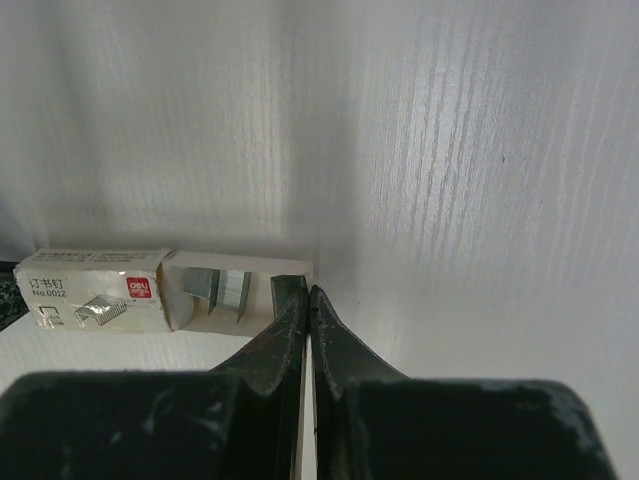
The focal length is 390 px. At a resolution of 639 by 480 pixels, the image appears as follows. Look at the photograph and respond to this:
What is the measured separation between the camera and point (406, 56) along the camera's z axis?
11.9 centimetres

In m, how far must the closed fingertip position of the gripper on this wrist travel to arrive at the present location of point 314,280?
0.009

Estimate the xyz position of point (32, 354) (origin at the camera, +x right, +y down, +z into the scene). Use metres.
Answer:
(-0.136, 0.053, 0.183)

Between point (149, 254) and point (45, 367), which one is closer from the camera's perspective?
point (149, 254)

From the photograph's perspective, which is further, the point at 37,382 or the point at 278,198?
the point at 278,198

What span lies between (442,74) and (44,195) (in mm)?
149

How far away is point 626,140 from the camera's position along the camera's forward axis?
0.125 m

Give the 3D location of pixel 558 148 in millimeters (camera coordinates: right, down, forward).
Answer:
(79, -31, 128)

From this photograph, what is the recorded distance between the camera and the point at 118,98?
5.11 inches

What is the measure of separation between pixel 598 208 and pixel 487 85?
0.060m

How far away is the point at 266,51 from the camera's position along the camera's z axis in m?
0.121

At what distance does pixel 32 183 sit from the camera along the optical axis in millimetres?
145

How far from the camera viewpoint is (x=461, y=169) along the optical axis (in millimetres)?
133

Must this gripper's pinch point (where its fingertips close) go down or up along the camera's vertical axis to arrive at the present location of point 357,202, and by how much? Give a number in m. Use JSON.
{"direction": "up", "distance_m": 0.035}

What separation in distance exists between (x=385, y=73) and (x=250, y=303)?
0.308ft

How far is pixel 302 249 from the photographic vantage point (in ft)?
0.492

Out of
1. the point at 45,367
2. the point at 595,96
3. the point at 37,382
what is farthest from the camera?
the point at 45,367

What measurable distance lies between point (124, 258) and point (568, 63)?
16.1 centimetres

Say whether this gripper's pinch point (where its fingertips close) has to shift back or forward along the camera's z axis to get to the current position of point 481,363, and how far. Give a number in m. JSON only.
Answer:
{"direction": "forward", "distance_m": 0.019}

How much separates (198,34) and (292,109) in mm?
36

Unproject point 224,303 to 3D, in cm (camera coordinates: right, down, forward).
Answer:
(-3.7, 2.3, 15.1)

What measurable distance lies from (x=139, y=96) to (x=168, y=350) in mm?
108

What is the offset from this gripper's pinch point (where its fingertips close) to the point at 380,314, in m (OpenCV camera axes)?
(0.029, 0.009, 0.011)

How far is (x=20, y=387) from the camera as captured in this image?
34mm

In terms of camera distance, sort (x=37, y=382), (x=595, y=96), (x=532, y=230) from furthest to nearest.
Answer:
(x=532, y=230), (x=595, y=96), (x=37, y=382)

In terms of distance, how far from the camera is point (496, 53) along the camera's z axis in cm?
11.7

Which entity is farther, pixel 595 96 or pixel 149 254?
pixel 149 254
